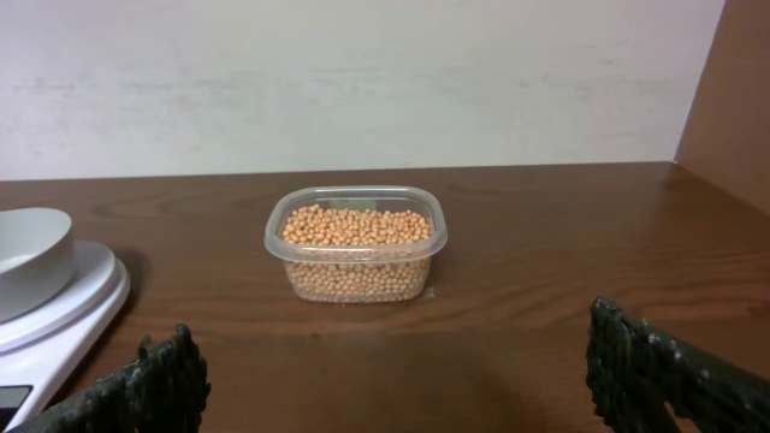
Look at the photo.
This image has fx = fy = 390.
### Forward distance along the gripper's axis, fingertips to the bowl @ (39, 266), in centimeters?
17.6cm

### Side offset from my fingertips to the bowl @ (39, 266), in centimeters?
left: 26.0cm

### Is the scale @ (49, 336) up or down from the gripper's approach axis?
down

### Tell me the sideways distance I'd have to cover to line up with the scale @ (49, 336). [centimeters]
left: 25.8cm

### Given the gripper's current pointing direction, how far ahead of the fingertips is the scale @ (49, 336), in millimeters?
159mm

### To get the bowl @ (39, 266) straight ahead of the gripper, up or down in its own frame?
down

